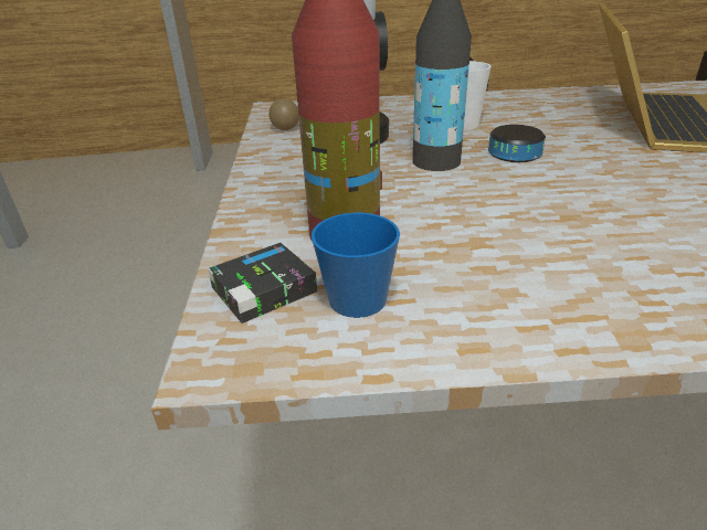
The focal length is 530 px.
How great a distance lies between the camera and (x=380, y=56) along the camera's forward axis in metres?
0.830

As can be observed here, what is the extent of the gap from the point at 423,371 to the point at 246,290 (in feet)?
0.619

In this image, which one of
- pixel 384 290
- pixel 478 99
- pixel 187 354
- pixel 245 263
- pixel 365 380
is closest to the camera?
pixel 365 380

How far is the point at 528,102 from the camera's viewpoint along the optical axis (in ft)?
3.545

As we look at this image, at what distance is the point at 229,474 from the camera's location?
1.412 m

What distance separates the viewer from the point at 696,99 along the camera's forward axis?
1019 millimetres

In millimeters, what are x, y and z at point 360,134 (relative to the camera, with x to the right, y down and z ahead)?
(7, -136, 549)

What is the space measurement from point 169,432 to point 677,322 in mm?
1404

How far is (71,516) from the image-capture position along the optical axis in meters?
1.326

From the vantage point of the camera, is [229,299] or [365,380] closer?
[365,380]

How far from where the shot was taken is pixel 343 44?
49.5cm

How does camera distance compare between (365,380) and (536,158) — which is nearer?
(365,380)

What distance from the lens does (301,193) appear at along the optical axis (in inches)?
29.74

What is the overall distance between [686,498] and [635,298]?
110.1cm

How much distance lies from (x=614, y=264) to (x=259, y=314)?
39.0cm

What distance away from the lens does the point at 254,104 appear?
1129mm

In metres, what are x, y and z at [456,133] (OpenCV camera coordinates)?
(0.153, -0.195, 0.780)
